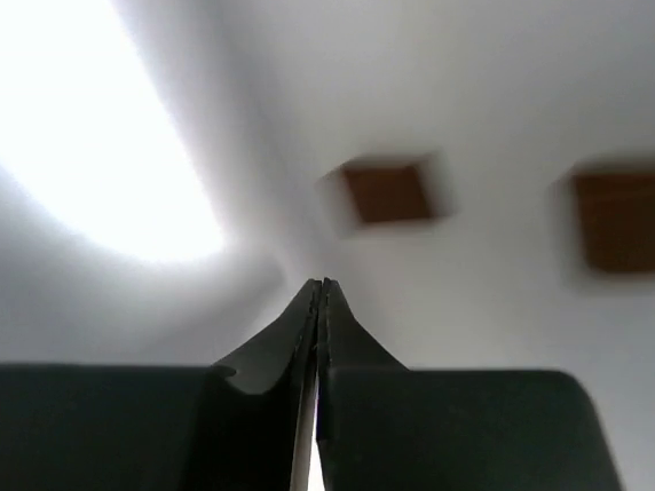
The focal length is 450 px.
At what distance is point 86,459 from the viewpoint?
3.0 cm

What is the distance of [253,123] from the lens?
0.154 metres

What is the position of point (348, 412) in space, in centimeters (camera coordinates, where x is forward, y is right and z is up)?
(3.2, 0.2, -1.2)

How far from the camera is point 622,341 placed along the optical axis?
0.104 metres

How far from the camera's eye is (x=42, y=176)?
0.122 metres

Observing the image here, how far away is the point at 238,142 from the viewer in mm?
152

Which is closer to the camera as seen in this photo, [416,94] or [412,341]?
[416,94]

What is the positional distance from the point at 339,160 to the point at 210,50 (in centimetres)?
5.4

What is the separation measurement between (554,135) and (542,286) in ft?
0.138

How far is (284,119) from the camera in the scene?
160mm

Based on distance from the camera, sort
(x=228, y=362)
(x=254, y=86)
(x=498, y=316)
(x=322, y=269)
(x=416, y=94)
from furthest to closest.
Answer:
1. (x=322, y=269)
2. (x=254, y=86)
3. (x=498, y=316)
4. (x=416, y=94)
5. (x=228, y=362)

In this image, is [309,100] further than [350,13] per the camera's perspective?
Yes

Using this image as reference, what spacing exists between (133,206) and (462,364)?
0.404 ft

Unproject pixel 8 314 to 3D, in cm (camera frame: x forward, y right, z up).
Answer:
(12.2, -8.6, -1.8)

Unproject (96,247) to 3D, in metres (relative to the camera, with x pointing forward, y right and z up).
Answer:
(0.132, -0.067, -0.001)

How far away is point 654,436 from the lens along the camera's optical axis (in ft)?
0.371

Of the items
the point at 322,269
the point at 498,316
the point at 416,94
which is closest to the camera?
the point at 416,94

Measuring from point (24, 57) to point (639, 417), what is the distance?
185mm

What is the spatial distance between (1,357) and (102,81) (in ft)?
0.264

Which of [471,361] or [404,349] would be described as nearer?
[471,361]

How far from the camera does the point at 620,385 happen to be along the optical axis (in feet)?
0.368

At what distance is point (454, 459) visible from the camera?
30 millimetres

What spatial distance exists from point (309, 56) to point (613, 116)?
86mm
